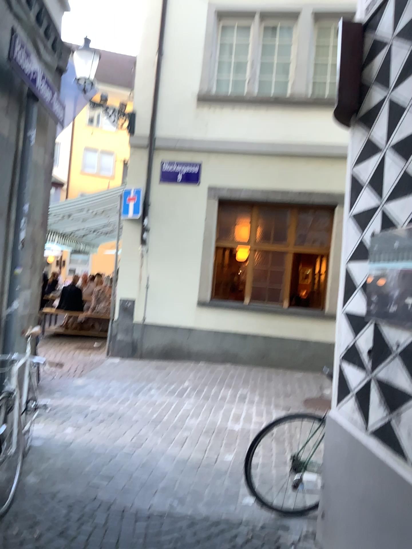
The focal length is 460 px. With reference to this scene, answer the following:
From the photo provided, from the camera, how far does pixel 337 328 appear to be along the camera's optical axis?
2.53 meters

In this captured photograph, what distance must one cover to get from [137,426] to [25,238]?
2113mm

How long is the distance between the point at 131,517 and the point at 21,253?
191cm

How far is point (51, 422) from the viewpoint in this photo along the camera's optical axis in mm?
4207

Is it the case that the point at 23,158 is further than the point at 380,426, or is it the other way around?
the point at 23,158

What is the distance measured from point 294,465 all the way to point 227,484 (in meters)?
0.49

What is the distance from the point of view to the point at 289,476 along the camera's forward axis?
3357mm

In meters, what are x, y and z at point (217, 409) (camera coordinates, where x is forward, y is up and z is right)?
(4.97, -1.53, 0.13)

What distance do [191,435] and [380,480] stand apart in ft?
8.59

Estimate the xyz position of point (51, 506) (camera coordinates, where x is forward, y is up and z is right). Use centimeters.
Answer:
(269, -140, -91)

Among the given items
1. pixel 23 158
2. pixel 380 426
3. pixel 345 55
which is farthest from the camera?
pixel 23 158

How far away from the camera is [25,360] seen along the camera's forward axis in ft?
9.25

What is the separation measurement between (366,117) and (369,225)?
1.91ft

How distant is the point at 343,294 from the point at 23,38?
2.59 metres

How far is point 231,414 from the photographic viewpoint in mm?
4844

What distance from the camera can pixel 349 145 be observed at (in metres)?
2.58

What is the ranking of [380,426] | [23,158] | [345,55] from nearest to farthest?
1. [380,426]
2. [345,55]
3. [23,158]

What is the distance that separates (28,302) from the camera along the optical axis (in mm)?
3488

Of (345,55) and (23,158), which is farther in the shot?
(23,158)

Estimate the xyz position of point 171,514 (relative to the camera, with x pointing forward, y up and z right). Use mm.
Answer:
(2740, -1478, -201)

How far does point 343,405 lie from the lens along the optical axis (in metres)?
2.38

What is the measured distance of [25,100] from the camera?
10.8 feet
